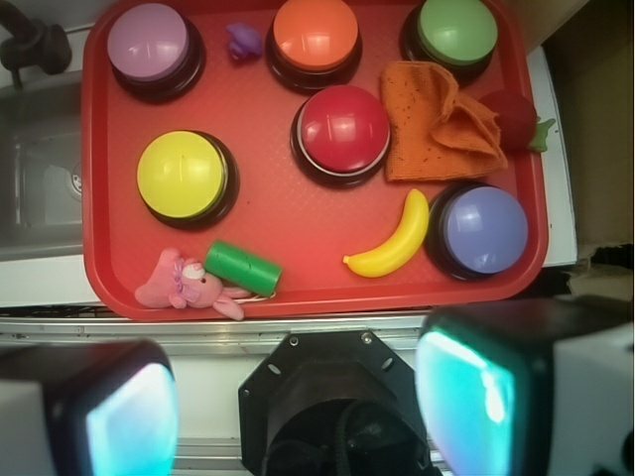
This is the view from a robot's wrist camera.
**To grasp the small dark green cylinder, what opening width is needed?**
2.9 cm.

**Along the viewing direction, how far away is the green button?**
26.2 cm.

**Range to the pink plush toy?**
25.8 cm.

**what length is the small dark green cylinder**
6.0 cm.

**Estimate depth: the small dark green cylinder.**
25.5 cm.

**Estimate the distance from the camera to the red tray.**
28.3 cm.

